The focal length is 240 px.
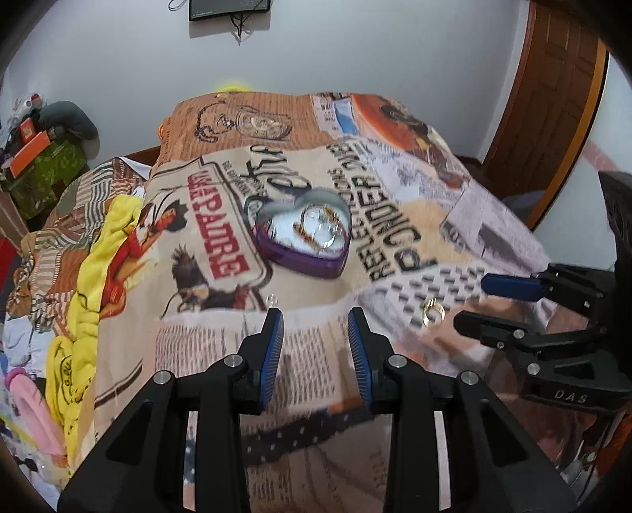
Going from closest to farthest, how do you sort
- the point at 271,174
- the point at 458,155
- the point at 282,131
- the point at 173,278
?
the point at 173,278 < the point at 271,174 < the point at 282,131 < the point at 458,155

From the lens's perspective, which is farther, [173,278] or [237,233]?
[237,233]

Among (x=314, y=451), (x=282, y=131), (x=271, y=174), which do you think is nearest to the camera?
(x=314, y=451)

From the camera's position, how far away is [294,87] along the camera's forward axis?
113.0cm

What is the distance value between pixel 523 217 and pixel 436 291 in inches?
62.23

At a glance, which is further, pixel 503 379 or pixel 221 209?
pixel 221 209

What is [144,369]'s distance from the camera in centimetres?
15.1

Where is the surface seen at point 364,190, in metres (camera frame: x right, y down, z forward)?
(0.066, -0.088, 0.323)

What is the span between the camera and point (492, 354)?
0.145 m

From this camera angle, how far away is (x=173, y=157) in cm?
37.9

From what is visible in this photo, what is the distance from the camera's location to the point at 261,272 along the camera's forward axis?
9.23 inches

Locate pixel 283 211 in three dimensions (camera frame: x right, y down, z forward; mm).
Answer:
(-37, -47, 263)

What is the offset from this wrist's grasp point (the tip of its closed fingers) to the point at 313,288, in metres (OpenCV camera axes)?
(-0.003, -0.002, 0.100)

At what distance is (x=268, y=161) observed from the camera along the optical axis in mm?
370

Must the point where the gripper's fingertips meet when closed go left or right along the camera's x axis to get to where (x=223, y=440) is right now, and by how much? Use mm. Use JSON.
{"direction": "left", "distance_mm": 24}

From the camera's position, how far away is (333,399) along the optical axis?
0.136m

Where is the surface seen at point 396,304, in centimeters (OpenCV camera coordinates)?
(6.6, 4.1, 18.9)

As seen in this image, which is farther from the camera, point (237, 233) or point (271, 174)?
point (271, 174)

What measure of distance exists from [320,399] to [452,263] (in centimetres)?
17.8

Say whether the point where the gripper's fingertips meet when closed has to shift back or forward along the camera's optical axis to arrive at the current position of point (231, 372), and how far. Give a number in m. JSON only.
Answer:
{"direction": "back", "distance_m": 0.059}

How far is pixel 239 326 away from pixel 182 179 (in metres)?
0.289

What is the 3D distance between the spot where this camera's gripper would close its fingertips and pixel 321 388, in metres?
0.060

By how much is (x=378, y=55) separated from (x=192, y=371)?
1.601 metres

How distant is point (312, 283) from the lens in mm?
234

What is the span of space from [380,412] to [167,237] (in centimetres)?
26.9

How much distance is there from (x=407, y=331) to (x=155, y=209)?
323 mm

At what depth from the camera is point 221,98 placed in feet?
1.735
